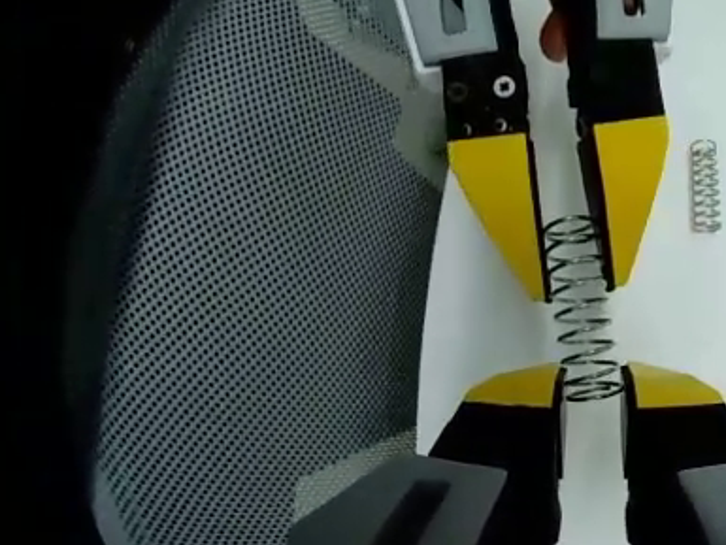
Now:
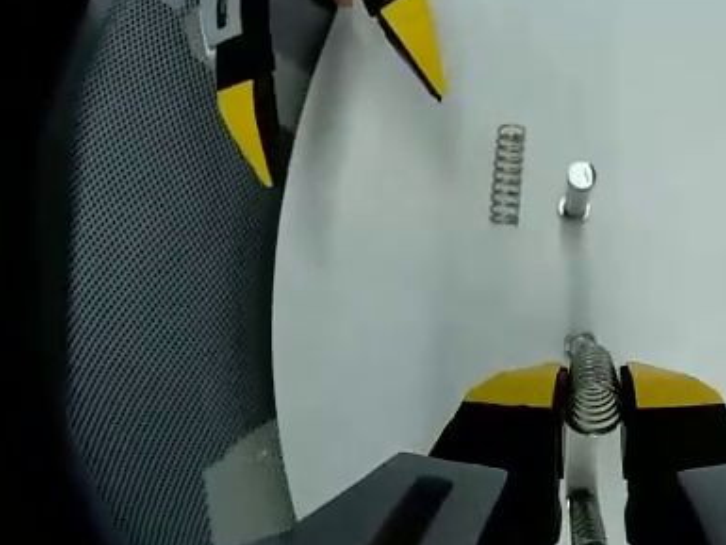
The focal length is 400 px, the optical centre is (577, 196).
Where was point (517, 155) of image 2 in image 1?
[711, 169]
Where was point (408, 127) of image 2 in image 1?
hidden
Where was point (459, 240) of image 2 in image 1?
[660, 250]
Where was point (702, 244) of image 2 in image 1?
out of view
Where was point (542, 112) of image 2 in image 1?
[718, 132]
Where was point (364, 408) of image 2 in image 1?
hidden
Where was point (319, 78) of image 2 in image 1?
hidden
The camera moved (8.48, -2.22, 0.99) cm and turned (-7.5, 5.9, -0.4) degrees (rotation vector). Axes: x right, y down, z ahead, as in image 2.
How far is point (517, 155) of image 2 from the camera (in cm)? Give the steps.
Match in image 1: (711, 169)
Lens distortion: small
Corrected for the turn = (711, 169) rotated by (7.5, -5.9, 0.4) degrees = (669, 118)
Disparity in x = 669 - 517 = 152 px
Pixels from centre = 669 - 577 = 92 px
Depth = (focal length × move right - pixels from centre × move ahead) / disparity = (400 × 8.48 - 92 × 0.99) / 152 = (3392 - 91.08) / 152 = 3300.92 / 152 = 21.7 cm
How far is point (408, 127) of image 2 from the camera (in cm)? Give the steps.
Match in image 1: hidden, so can't triangulate
Depth ≈ 22.1 cm
